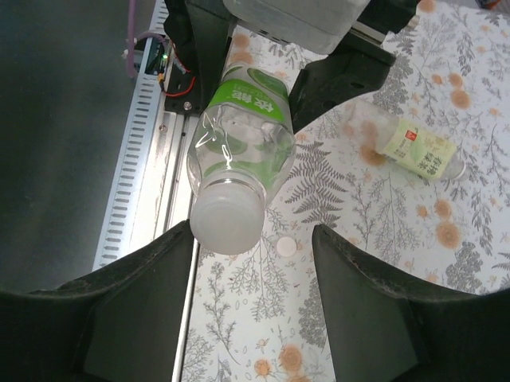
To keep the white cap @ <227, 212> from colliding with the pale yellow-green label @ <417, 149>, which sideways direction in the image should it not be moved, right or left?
right
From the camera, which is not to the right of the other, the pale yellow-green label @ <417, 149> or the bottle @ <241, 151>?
the bottle
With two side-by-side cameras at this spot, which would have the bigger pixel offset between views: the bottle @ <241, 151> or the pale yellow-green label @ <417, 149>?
the bottle
